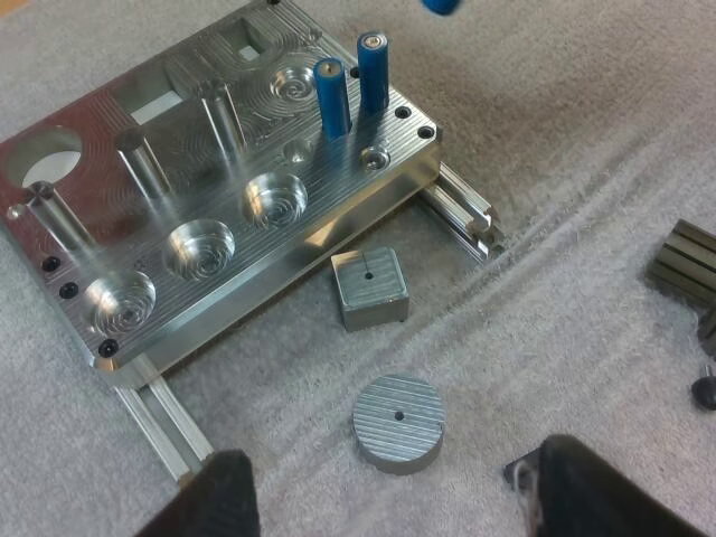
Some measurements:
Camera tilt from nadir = 30 degrees
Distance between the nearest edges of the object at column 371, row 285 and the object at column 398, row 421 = 0.043 metres
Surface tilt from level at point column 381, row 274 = 2 degrees
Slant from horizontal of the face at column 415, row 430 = 1 degree
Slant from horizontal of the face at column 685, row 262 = 16 degrees
